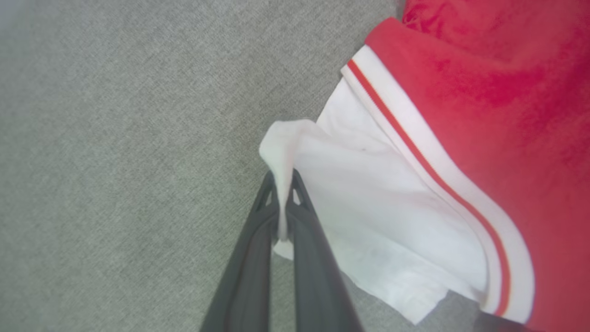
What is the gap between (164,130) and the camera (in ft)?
0.435

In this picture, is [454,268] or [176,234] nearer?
[454,268]

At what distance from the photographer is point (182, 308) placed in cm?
12.8

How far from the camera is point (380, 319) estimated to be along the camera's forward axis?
0.126 m

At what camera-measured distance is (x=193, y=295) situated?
12.8cm

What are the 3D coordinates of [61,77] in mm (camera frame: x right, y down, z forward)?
(-157, -54, 143)

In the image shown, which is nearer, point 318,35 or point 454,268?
point 454,268

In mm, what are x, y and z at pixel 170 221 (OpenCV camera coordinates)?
(-72, 37, 130)

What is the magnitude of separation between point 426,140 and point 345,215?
0.188 ft

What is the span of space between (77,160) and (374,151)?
0.590ft

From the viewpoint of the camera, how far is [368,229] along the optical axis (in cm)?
11.6

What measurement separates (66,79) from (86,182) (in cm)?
7.2

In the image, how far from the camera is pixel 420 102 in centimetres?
11.6

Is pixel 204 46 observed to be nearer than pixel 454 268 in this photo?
No

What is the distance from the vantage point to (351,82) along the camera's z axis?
0.123 m

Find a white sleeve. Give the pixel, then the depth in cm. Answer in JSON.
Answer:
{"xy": [368, 208], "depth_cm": 11.3}

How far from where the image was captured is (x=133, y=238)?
13.1cm
